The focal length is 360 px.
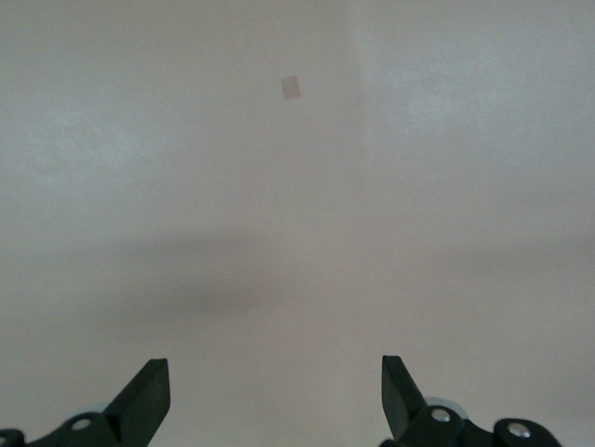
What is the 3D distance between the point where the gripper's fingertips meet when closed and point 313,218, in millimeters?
391

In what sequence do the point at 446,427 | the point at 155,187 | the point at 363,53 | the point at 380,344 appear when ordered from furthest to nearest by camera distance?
the point at 380,344 → the point at 155,187 → the point at 363,53 → the point at 446,427

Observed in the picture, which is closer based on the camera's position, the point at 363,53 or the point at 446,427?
the point at 446,427

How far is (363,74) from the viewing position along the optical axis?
0.506 metres

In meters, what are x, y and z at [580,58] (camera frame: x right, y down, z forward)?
(0.387, -0.234, 0.495)

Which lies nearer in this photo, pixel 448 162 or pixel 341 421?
pixel 448 162

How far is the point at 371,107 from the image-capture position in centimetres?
51.4

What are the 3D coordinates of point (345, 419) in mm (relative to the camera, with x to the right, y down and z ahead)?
(77, 326, 609)

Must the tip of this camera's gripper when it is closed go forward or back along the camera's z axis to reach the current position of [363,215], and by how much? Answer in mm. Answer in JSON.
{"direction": "forward", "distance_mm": 379}

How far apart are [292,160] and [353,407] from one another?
42.0cm

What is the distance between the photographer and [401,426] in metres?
0.123

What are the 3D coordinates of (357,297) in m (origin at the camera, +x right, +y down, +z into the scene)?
(0.090, 0.110, 0.568)

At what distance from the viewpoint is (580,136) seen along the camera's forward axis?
0.513 m

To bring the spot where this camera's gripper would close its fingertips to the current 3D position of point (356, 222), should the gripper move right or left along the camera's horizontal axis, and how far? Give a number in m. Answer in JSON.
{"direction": "right", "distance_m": 0.095}

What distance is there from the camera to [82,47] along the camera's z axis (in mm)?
510

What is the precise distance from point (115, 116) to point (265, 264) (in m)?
0.311

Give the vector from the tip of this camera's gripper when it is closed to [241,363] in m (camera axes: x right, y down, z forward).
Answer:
(-0.087, 0.163, 0.430)

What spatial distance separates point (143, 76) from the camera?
0.515m

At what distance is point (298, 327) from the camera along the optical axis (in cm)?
58.0

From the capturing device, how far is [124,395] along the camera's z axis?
120mm

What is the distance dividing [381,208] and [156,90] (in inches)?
14.61

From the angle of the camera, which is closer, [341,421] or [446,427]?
[446,427]

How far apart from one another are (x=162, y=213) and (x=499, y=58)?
0.537 m

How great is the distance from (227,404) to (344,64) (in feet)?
1.873

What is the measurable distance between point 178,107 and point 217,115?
0.058 meters

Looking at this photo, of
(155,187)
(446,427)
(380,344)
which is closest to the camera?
(446,427)

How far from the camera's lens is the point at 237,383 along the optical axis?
602mm
